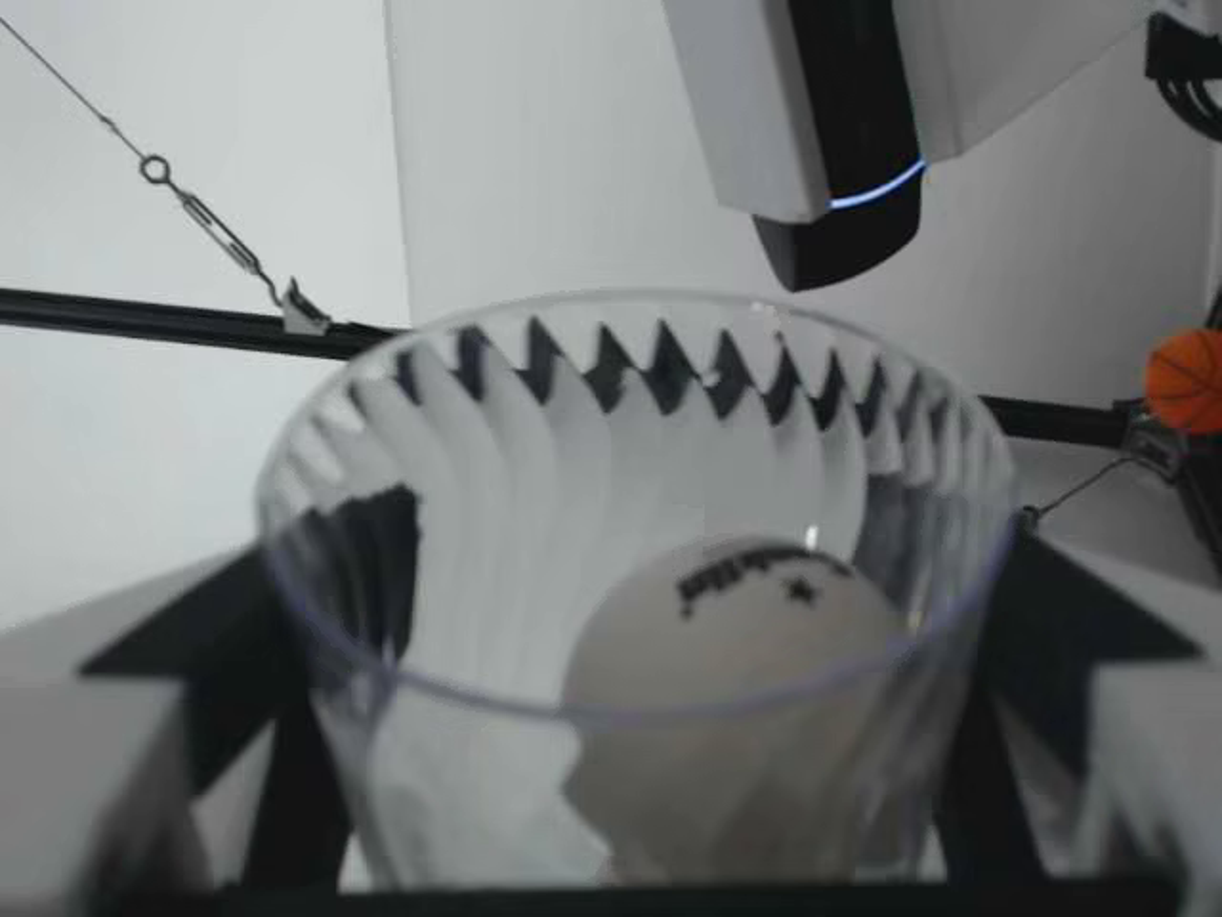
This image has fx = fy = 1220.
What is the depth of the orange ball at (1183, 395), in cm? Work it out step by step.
Actual size ~ 6.0 cm
Endpoints: (1183, 333), (1183, 430)
Size in the image = 430 - 333 = 97 px
Distance = focal length * actual size / size in the image = 1220 * 6.0 / 97 = 75.5 cm
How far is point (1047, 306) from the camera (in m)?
0.84
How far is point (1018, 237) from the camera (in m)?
0.83
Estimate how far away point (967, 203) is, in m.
0.83
